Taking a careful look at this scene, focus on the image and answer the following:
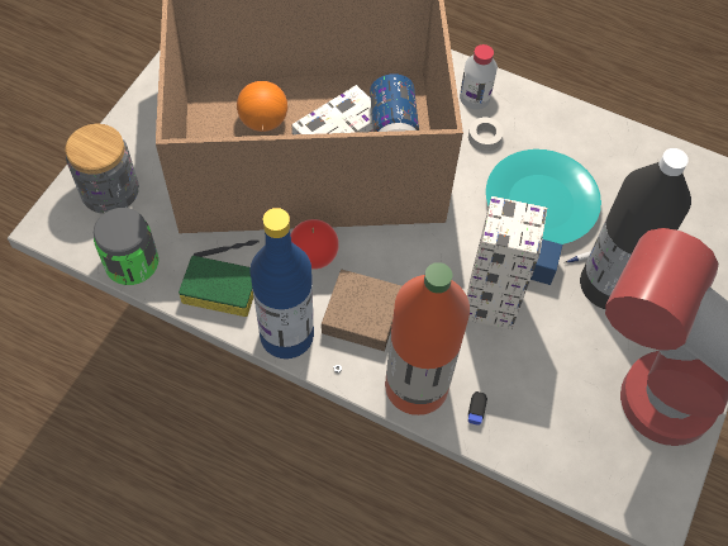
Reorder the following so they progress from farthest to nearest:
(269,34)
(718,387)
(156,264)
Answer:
(269,34) > (156,264) > (718,387)

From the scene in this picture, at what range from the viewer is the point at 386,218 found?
4.694 feet

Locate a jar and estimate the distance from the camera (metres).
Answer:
(394, 104), 1.375 metres

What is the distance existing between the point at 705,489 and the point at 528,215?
123.2 centimetres

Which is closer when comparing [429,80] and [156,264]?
[156,264]

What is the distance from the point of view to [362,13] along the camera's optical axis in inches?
57.62

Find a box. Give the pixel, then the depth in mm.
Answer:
[505,261], 1213 mm

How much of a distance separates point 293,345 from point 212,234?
24.0cm

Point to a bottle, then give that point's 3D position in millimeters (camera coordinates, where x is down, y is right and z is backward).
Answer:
[282, 290], at (21, -98, -1168)

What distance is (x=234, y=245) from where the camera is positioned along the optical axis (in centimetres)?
141.5

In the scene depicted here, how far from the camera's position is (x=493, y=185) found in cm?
146.8

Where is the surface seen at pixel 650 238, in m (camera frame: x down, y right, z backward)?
(-0.040, 0.335, -1.125)

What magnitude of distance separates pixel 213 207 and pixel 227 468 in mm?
940

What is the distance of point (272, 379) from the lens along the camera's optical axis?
7.390 ft

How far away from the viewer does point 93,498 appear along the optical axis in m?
2.10

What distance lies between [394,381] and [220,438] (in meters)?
1.03

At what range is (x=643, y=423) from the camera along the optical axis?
50.00 inches

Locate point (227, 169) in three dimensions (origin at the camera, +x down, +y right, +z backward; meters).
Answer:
(-0.140, -0.184, -1.295)

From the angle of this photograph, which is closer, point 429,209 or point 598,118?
point 429,209

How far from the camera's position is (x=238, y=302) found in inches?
52.70
